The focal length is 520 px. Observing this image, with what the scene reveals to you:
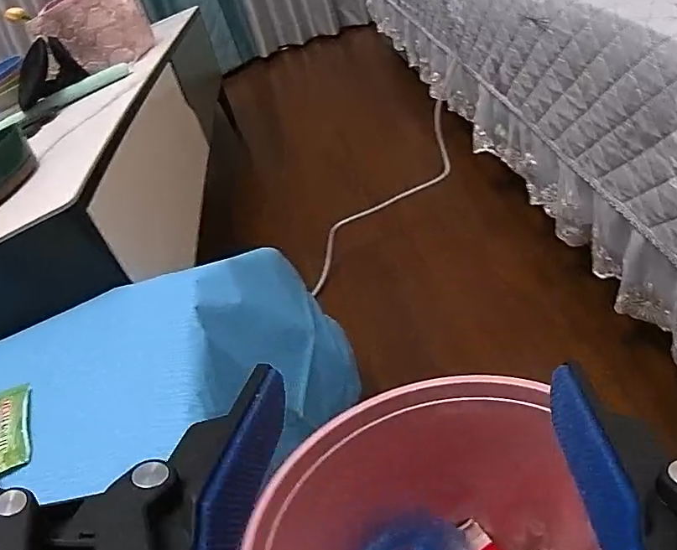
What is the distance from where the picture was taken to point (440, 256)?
85.8 centimetres

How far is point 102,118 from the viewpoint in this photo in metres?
0.602

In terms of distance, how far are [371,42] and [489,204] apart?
4.155 ft

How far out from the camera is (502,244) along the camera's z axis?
827 mm

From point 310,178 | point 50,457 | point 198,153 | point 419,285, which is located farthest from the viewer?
point 310,178

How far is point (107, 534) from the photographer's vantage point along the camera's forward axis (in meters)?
0.069

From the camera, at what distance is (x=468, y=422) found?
0.333m

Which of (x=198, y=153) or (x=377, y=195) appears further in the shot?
(x=377, y=195)

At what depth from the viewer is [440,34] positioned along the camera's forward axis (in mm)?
933

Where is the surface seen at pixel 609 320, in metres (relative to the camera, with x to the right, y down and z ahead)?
(0.370, 0.067, 0.639)

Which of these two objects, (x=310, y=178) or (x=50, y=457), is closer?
(x=50, y=457)

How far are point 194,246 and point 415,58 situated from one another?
2.567 feet

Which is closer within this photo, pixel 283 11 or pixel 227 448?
pixel 227 448

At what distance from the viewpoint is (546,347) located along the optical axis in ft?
2.128

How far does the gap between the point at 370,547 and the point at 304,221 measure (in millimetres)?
770

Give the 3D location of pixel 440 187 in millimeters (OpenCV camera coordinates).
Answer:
(202, -175, 1002)

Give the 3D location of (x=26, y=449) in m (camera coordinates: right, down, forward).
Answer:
(-0.255, 0.140, 0.343)

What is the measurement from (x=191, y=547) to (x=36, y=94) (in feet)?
2.968

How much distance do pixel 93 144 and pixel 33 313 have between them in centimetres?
19.5

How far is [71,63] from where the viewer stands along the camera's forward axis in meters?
0.748

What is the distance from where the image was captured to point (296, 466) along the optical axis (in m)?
0.315

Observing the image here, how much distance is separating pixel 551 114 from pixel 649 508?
622 millimetres

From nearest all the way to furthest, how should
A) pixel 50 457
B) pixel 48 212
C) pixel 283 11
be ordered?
pixel 50 457
pixel 48 212
pixel 283 11
